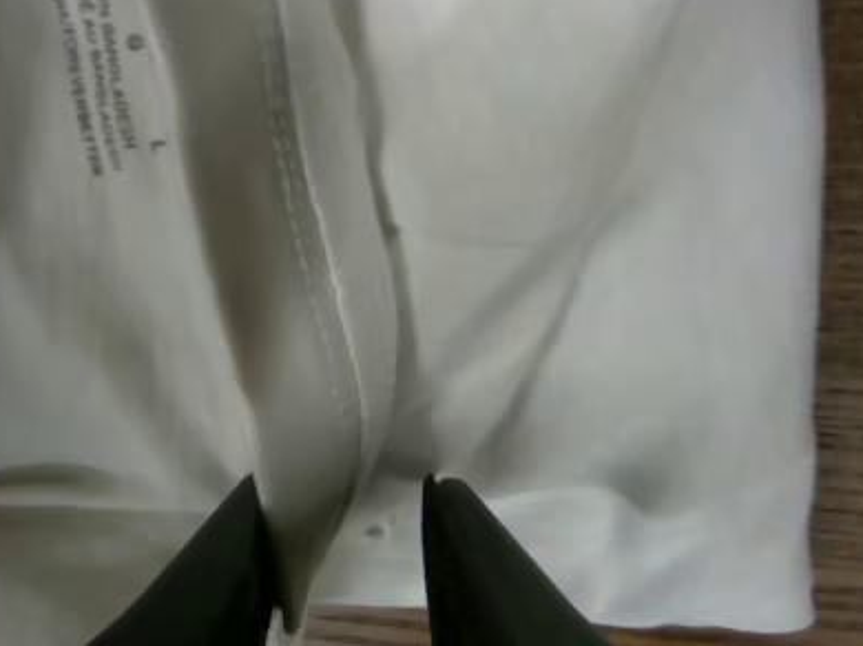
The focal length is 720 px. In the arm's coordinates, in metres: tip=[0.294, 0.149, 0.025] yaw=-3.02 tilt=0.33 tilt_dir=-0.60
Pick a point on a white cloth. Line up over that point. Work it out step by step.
White cloth: at (215, 167)
Going straight down, the gripper lands at: (360, 492)
Offset right in the picture ≈ -0.017 m
Offset up in the picture ≈ 0.044 m
Picture right, in the arm's axes = (cos(yaw), sin(yaw)) = (cos(-3.02), sin(-3.02)) = (-0.993, -0.121)
Picture up, in the arm's axes = (-sin(yaw), cos(yaw)) = (0.121, -0.993)
Move = offset right × picture right + offset up × picture up = -0.017 × (-0.993, -0.121) + 0.044 × (0.121, -0.993) = (0.022, -0.042) m
Goal = tip + move = (0.294, 0.149) + (0.022, -0.042) = (0.316, 0.107) m
Distance to move = √(0.022² + (-0.042)²) = 0.047 m
Lined up before the move (within 0.02 m)? 0.047 ≥ 0.02, so no
